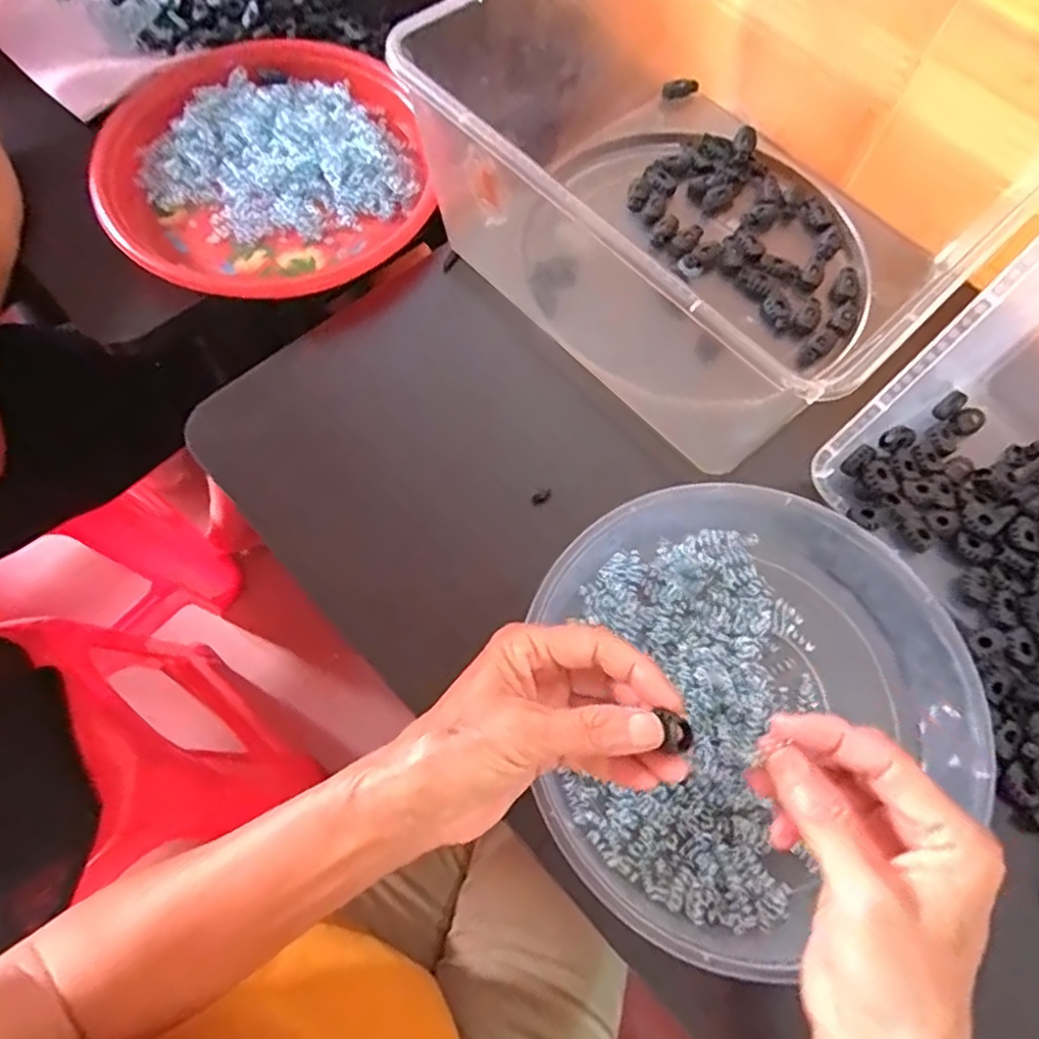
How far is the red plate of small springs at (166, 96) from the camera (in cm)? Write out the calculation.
Edge pixels: (87, 173), (429, 173)
Real span ~ 24.9 cm
Apparent span = 429 - 87 = 342 px
Focal length ~ 680 px
Depth = focal length * real span / apparent span = 680 * 24.9 / 342 = 49.5 cm
